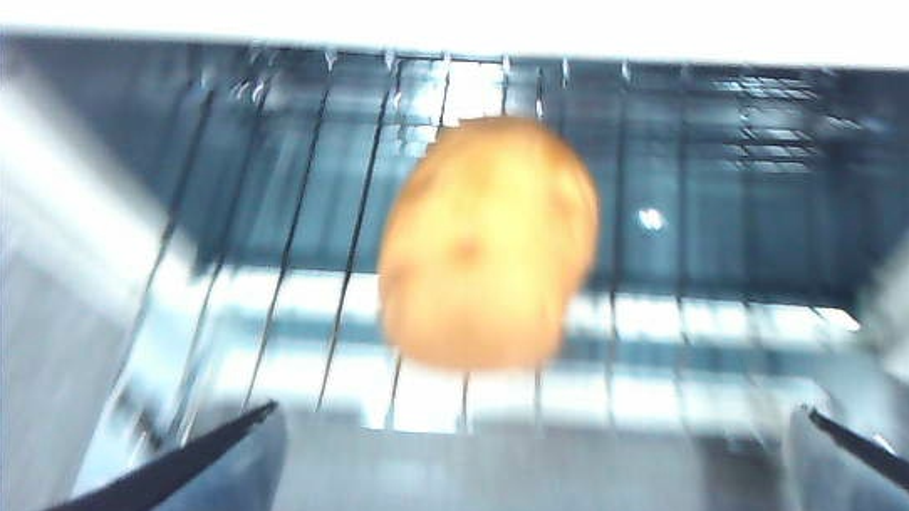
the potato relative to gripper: left 1.7 cm, up 0.6 cm and forward 9.0 cm
